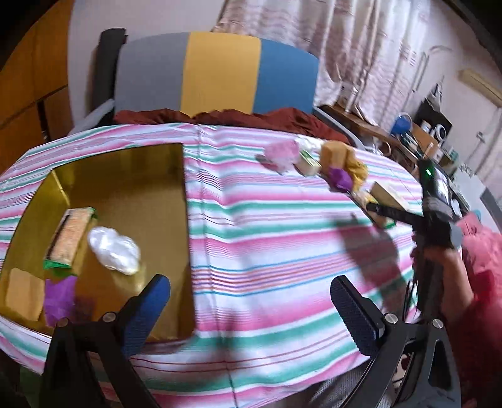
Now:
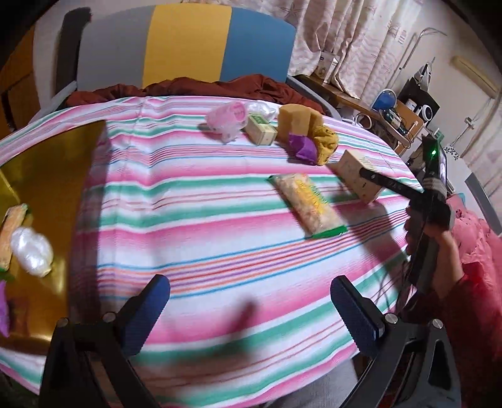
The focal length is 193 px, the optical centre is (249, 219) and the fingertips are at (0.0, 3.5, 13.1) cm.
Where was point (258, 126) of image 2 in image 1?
[307, 160]
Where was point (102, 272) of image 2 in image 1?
[198, 272]
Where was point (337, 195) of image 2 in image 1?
[371, 219]
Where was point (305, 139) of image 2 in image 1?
[342, 171]
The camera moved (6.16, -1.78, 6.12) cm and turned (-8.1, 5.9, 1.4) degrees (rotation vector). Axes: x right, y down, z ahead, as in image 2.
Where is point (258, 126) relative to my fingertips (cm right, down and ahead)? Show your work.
In image 1: (307, 160)
Lens distortion: too large to triangulate
Estimated depth ≈ 30.5 cm
Right of the camera ≈ 1.6 cm
Down from the camera ≈ -16.1 cm
From the fingertips = (right, down, depth) − fingertips = (1.6, -16.1, 30.5) − (0.0, 3.5, 13.1) = (1.6, -19.6, 17.4) cm
Would the fingertips close on that exact spot? no
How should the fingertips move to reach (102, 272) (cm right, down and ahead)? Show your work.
In image 1: (198, 272)
Lens distortion: too large to triangulate
Estimated depth ≈ 13.6 cm
Right of the camera ≈ -13.8 cm
Down from the camera ≈ 5.0 cm
From the fingertips = (right, down, depth) − fingertips = (-13.8, 5.0, 13.6) − (0.0, 3.5, 13.1) = (-13.8, 1.5, 0.5) cm
Would the fingertips close on that exact spot? no
